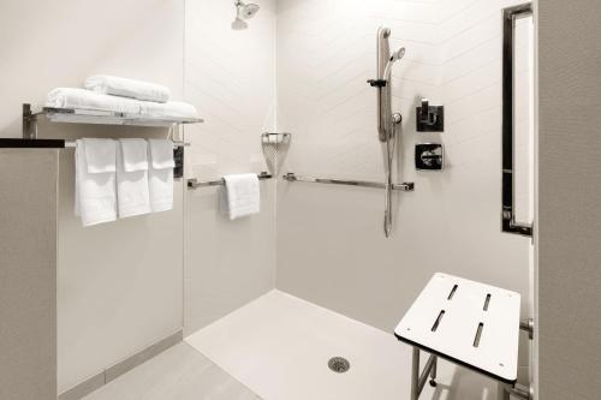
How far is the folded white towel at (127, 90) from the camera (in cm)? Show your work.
Opposite edges: (85, 80), (171, 95)
Real size ≈ 37.3 cm
Apparent size = √((171 - 85)² + (95 - 80)²) = 87 px
Focal length ≈ 330 px
Distance = focal length × real size / apparent size = 330 × 37.3 / 87 = 141.5 cm
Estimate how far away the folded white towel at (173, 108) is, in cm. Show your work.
Opposite edges: (141, 107), (197, 110)
Real size ≈ 26.4 cm
Apparent size = √((197 - 141)² + (110 - 107)²) = 56 px
Distance = focal length × real size / apparent size = 330 × 26.4 / 56 = 155.6 cm
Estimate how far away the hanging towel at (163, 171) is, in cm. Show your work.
Opposite edges: (161, 139), (162, 212)
Real size ≈ 36.1 cm
Apparent size = √((162 - 161)² + (212 - 139)²) = 73 px
Distance = focal length × real size / apparent size = 330 × 36.1 / 73 = 163.2 cm
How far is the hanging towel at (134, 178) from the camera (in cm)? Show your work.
Opposite edges: (130, 138), (135, 216)
Real size ≈ 35.9 cm
Apparent size = √((135 - 130)² + (216 - 138)²) = 78 px
Distance = focal length × real size / apparent size = 330 × 35.9 / 78 = 151.9 cm
